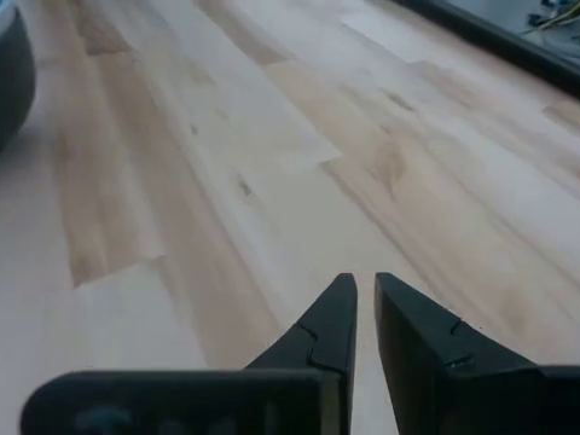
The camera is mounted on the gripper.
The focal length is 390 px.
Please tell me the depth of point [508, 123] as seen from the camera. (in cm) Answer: I'd say 29.8 centimeters.
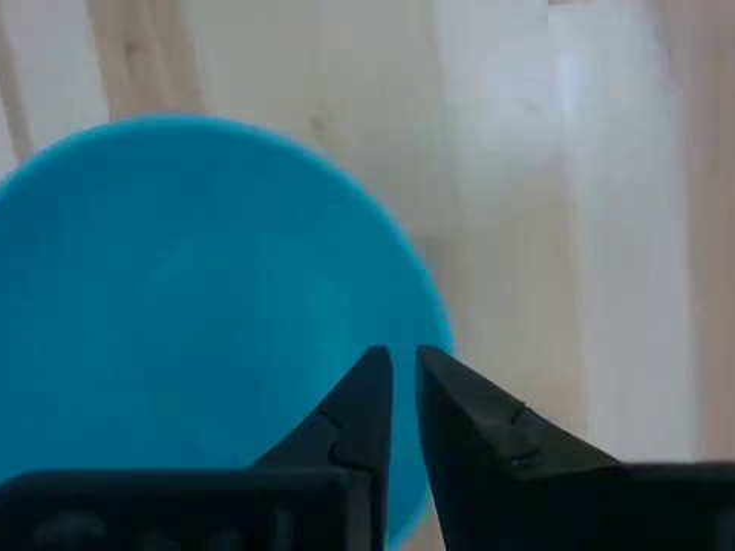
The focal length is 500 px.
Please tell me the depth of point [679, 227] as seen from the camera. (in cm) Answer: I'd say 19.6 centimeters.
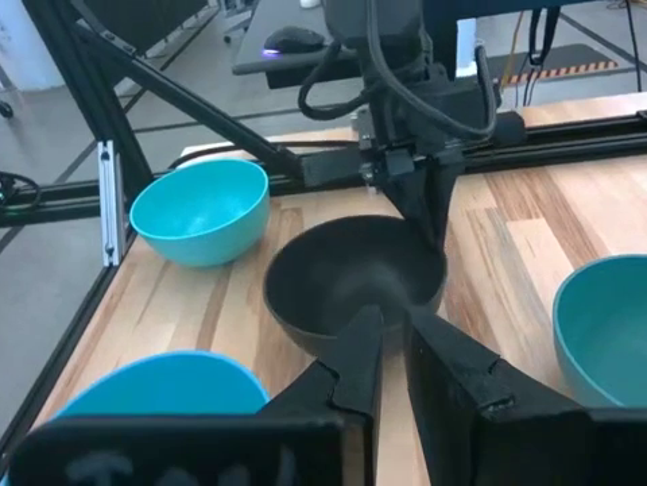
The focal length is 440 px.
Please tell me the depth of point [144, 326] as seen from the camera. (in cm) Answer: I'd say 44.7 centimeters.
